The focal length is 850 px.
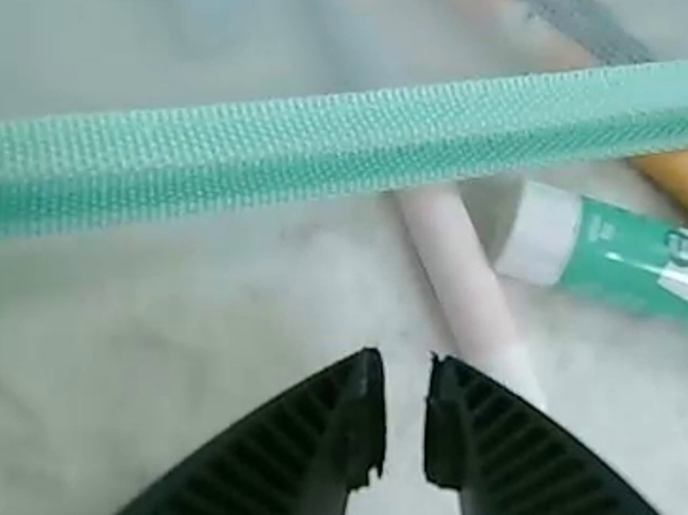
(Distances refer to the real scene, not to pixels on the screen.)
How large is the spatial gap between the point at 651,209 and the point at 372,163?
0.084 metres

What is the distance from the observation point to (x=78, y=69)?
0.596 ft

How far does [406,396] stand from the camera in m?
0.172

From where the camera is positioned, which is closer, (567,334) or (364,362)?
(364,362)

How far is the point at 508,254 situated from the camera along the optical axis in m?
0.174

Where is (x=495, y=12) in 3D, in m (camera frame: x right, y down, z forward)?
(0.036, -0.058, 0.198)

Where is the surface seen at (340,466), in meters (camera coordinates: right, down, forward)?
(0.000, 0.029, 0.120)

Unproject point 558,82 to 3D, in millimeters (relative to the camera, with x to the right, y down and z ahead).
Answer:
(37, -31, 146)

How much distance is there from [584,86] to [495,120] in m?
0.019

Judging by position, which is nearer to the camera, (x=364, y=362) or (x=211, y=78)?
(x=364, y=362)

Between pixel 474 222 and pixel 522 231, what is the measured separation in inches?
0.59

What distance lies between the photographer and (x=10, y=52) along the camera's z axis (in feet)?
0.593

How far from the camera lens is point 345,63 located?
18.8 cm

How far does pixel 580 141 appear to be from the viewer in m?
0.154

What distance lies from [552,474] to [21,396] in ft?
0.332

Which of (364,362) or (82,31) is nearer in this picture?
(364,362)

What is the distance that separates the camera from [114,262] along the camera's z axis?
17.2cm

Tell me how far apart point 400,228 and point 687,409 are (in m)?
0.074

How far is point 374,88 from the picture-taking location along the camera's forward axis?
0.611 feet

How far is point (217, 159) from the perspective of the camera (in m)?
0.129

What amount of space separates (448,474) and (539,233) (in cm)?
6.6
